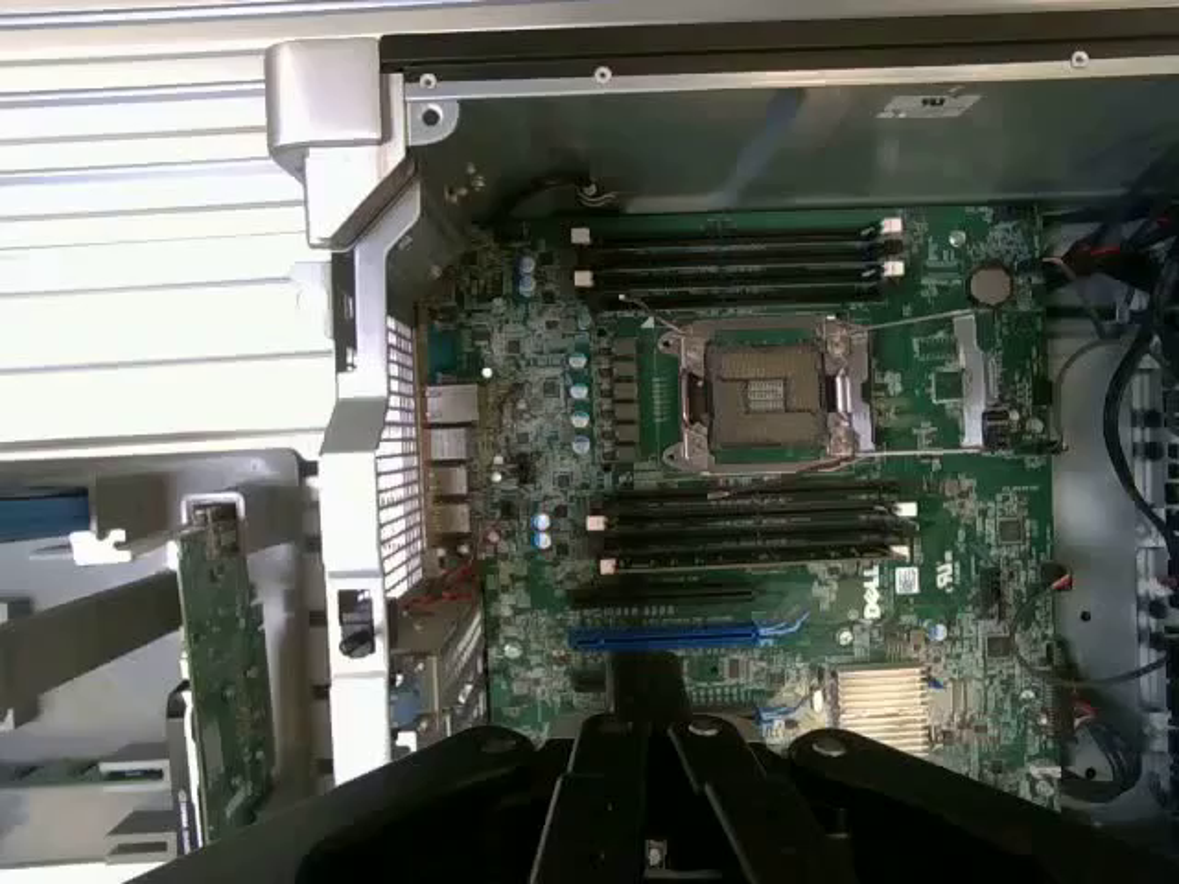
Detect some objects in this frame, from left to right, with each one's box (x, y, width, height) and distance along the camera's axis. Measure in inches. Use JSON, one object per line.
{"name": "green circuit board card", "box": [177, 503, 97, 340], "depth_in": 12.5}
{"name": "green computer motherboard", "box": [418, 206, 641, 599], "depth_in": 13.9}
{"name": "black cable", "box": [484, 171, 133, 54], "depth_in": 12.8}
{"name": "silver heatsink", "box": [835, 663, 93, 94], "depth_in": 13.9}
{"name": "black cable", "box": [1061, 718, 81, 85], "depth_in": 14.0}
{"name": "black cable", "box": [1102, 320, 77, 251], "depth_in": 12.2}

